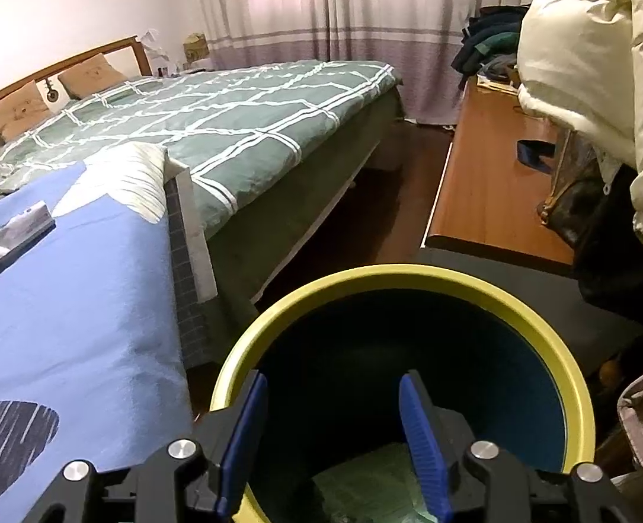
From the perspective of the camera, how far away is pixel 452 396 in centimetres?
29.8

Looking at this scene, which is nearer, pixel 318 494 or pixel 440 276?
pixel 440 276

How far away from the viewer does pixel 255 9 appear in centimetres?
256.8

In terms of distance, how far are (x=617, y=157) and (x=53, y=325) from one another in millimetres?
405

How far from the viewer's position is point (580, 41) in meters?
0.17

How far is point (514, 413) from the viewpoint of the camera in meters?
0.24

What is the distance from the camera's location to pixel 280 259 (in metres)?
1.02

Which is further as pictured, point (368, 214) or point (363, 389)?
point (368, 214)

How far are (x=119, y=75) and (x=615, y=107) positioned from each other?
2.98 meters

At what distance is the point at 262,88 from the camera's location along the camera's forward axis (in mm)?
1507

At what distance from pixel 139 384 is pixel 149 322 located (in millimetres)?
49

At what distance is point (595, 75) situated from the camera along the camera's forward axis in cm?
17.3

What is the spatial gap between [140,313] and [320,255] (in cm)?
136.2

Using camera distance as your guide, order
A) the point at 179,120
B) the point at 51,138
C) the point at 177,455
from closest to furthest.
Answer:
1. the point at 177,455
2. the point at 179,120
3. the point at 51,138

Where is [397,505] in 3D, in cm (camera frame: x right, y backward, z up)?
(8.1, -32.1, -26.0)

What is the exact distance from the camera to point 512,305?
23.8 centimetres

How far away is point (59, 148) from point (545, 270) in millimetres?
1911

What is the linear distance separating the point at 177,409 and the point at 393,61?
285.7 cm

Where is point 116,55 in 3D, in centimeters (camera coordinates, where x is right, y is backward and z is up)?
(-165.3, -225.9, 169.8)

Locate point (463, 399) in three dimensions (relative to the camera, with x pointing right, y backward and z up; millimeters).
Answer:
(128, -292, -123)

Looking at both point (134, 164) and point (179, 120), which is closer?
point (134, 164)

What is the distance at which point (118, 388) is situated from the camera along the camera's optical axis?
0.514 feet

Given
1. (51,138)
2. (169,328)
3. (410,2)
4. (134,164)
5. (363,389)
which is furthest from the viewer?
(410,2)
